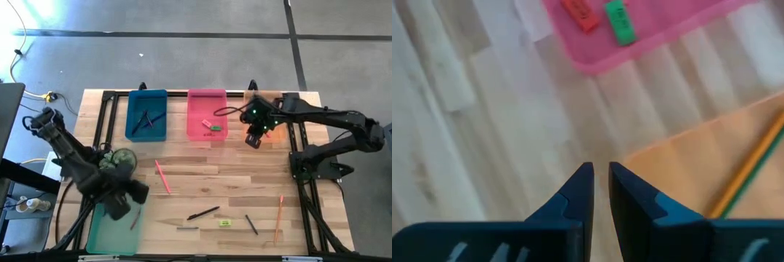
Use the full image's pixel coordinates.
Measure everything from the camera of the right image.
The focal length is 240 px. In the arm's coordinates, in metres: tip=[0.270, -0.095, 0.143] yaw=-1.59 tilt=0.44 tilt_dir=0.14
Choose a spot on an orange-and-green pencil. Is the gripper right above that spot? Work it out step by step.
Orange-and-green pencil: pixel (754, 161)
Going straight down, the gripper lands at: (600, 159)
Error right in the picture ≈ 0.163 m
Error up in the picture ≈ -0.003 m
Picture right, in the arm's axes = (cos(yaw), sin(yaw)) = (cos(-1.59), sin(-1.59)) = (-0.019, -1.000)
Picture up, in the arm's axes = (-sin(yaw), cos(yaw)) = (1.000, -0.019)
Move = error right × picture right + error up × picture up = 0.163 × (-0.019, -1.000) + (-0.003) × (1.000, -0.019) = (-0.006, -0.163) m
Goal = tip + move = (0.270, -0.095) + (-0.006, -0.163) = (0.264, -0.258) m
Length of the move = √((-0.006)² + (-0.163)²) = 0.163 m
Lined up (within 0.02 m)? 0.163 ≥ 0.02, so no
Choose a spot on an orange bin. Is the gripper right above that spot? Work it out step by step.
Orange bin: pixel (721, 167)
Going straight down, the gripper lands at: (600, 159)
Error right in the picture ≈ 0.131 m
Error up in the picture ≈ -0.009 m
Picture right, in the arm's axes = (cos(yaw), sin(yaw)) = (cos(-1.59), sin(-1.59)) = (-0.019, -1.000)
Picture up, in the arm's axes = (-sin(yaw), cos(yaw)) = (1.000, -0.019)
Move = error right × picture right + error up × picture up = 0.131 × (-0.019, -1.000) + (-0.009) × (1.000, -0.019) = (-0.011, -0.131) m
Goal = tip + move = (0.270, -0.095) + (-0.011, -0.131) = (0.259, -0.226) m
Length of the move = √((-0.011)² + (-0.131)²) = 0.131 m
Lined up (within 0.02 m)? 0.131 ≥ 0.02, so no
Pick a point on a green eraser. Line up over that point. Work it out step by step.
Green eraser: pixel (618, 20)
Going straight down, the gripper lands at: (600, 159)
Error right in the picture ≈ 0.020 m
Error up in the picture ≈ 0.150 m
Picture right, in the arm's axes = (cos(yaw), sin(yaw)) = (cos(-1.59), sin(-1.59)) = (-0.019, -1.000)
Picture up, in the arm's axes = (-sin(yaw), cos(yaw)) = (1.000, -0.019)
Move = error right × picture right + error up × picture up = 0.020 × (-0.019, -1.000) + 0.150 × (1.000, -0.019) = (0.150, -0.023) m
Goal = tip + move = (0.270, -0.095) + (0.150, -0.023) = (0.420, -0.118) m
Length of the move = √(0.150² + (-0.023)²) = 0.152 m
Lined up to begin with (within 0.02 m)? 0.152 ≥ 0.02, so no
